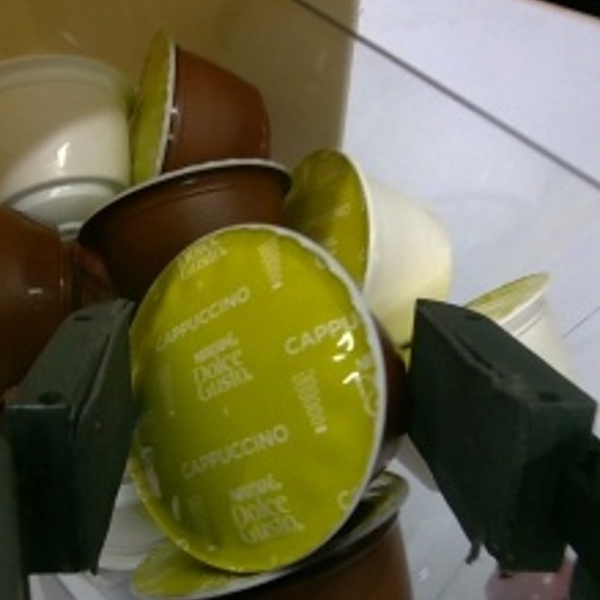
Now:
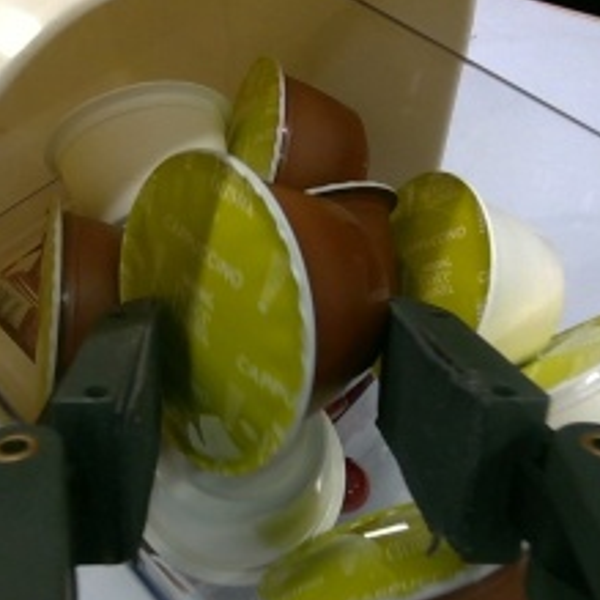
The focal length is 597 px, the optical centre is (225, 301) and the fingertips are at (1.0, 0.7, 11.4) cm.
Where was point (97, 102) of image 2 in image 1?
out of view
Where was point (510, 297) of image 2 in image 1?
[393, 274]
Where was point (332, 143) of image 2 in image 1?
[228, 122]
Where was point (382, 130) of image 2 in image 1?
[285, 108]
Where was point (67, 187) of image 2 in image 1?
out of view
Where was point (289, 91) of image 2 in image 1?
[179, 68]
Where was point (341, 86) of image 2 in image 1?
[242, 62]
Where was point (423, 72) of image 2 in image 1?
[328, 50]
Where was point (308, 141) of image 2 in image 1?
[200, 119]
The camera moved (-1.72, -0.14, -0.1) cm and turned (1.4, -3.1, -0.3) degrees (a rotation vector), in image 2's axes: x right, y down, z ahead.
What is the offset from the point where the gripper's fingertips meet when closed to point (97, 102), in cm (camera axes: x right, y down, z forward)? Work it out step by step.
Same point in image 1: out of view, so can't triangulate
Depth by eye ≈ 13.9 cm
Right of the camera = (x - centre x) × depth / focal length = (97 - 225) × 13.9 / 597 = -3.0 cm
Down from the camera = (y - centre y) × depth / focal length = (102 - 301) × 13.9 / 597 = -4.6 cm
Offset = (right, down, depth) - fingertips = (-3.0, -4.6, 13.9) - (1.0, 0.7, 11.4) = (-4.0, -5.3, 2.5) cm
Between the fingers? no
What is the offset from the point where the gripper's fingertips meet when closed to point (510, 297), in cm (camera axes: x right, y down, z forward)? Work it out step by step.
Same point in image 1: (393, 274)
Lens distortion: small
Corrected for the turn = (393, 274) rotated by (-1.4, 3.1, 0.3) degrees = (428, 289)
Parallax in x = 428 - 510 = -82 px
Pixels from centre = 428 - 225 = 203 px
Depth = (focal length × move right - pixels from centre × move ahead) / parallax = (597 × (-1.72) - 203 × (-0.1)) / (-82) = (-1026.84 - (-20.3)) / (-82) = -1006.54 / (-82) = 12.3 cm
Right of the camera = (x - centre x) × depth / focal length = (510 - 225) × 12.3 / 597 = 5.9 cm
Down from the camera = (y - centre y) × depth / focal length = (297 - 301) × 12.3 / 597 = -0.1 cm
Offset = (right, down, depth) - fingertips = (5.9, -0.1, 12.3) - (1.0, 0.7, 11.4) = (4.9, -0.8, 0.9) cm
Between the fingers? maybe
